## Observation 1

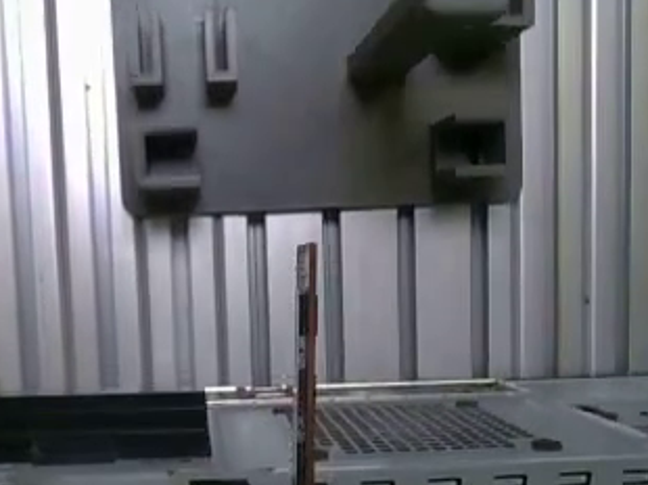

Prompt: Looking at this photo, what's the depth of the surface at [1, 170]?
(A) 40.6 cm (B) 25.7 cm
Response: (A) 40.6 cm

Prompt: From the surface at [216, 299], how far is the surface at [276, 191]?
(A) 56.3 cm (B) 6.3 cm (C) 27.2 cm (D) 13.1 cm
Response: (B) 6.3 cm

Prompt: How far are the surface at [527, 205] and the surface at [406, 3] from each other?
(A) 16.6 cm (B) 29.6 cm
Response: (A) 16.6 cm

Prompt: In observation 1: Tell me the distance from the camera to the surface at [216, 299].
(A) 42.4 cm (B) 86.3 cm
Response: (A) 42.4 cm

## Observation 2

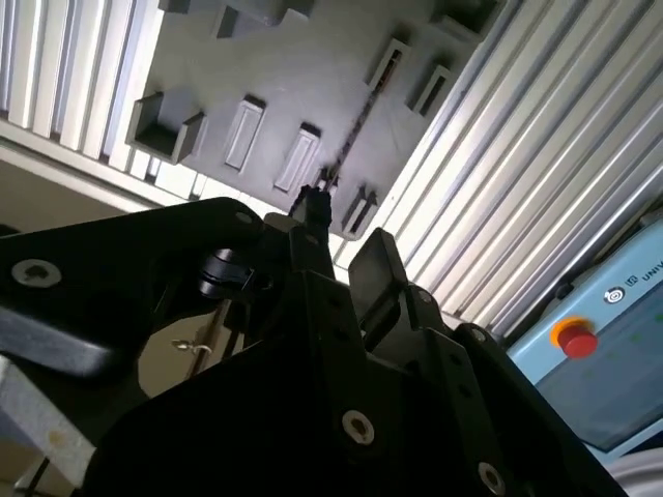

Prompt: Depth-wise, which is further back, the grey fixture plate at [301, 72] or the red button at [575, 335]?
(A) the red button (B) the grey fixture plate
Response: (A) the red button

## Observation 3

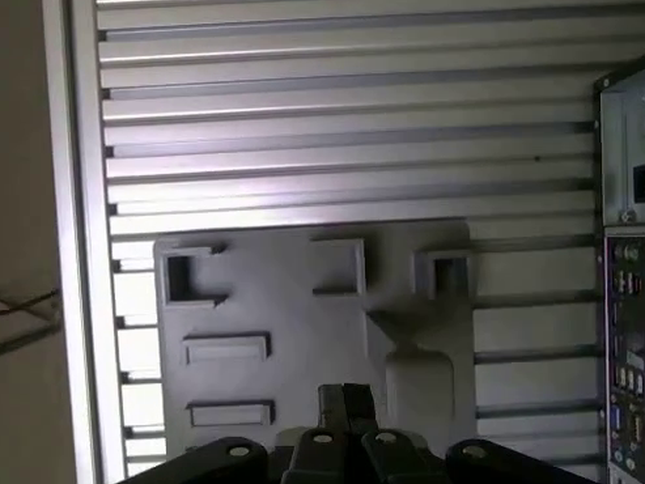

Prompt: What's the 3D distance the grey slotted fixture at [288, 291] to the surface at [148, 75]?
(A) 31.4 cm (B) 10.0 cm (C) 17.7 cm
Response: (C) 17.7 cm

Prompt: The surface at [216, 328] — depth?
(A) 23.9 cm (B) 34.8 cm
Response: (B) 34.8 cm

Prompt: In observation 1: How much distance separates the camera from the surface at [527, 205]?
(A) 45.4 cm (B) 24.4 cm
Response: (A) 45.4 cm

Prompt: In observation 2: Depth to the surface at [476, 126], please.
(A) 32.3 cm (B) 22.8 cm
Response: (A) 32.3 cm

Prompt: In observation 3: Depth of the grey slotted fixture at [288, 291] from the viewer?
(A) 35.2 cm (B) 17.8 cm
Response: (A) 35.2 cm

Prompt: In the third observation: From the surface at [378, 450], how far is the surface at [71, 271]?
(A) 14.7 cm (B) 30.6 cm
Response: (B) 30.6 cm

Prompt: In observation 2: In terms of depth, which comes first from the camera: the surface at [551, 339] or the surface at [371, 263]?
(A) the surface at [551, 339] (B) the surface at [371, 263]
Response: (B) the surface at [371, 263]

